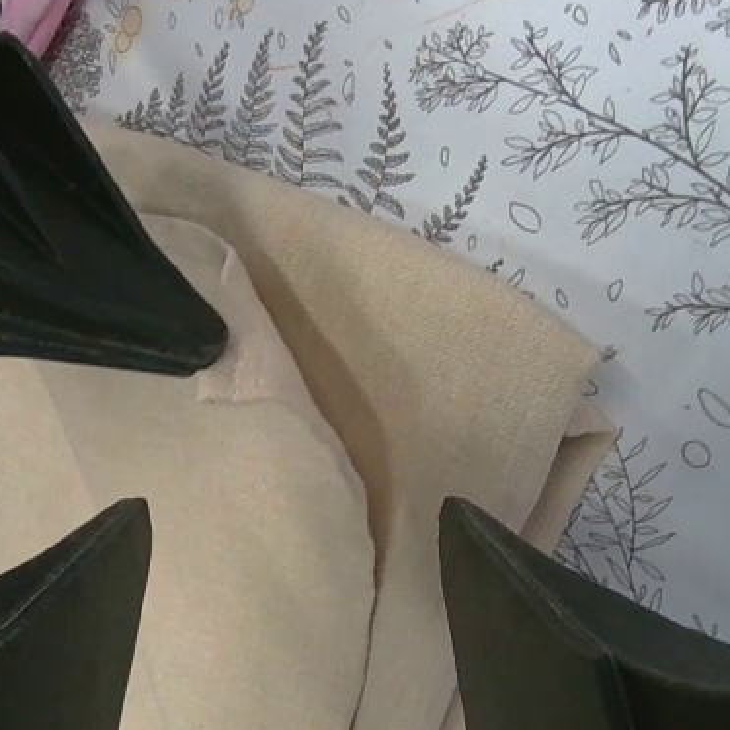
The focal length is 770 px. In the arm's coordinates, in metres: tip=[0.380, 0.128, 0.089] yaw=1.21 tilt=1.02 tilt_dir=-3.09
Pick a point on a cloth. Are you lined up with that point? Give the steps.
Cloth: at (444, 401)
Where the gripper would land if it went straight down: (415, 497)
Offset right in the image ≈ 0.011 m
Offset up in the image ≈ 0.024 m
Image right, in the arm's axes = (cos(yaw), sin(yaw)) = (cos(1.21), sin(1.21)) = (0.353, 0.936)
Image up, in the arm's axes = (-sin(yaw), cos(yaw)) = (-0.936, 0.353)
Move = offset right · image right + offset up · image up = 0.011 · (0.353, 0.936) + 0.024 · (-0.936, 0.353) = (-0.019, 0.019) m
Target = tip + move = (0.380, 0.128) + (-0.019, 0.019) = (0.361, 0.147) m
Length of the move = √((-0.019)² + 0.019²) = 0.027 m
Lined up (within 0.02 m)? 0.027 ≥ 0.02, so no
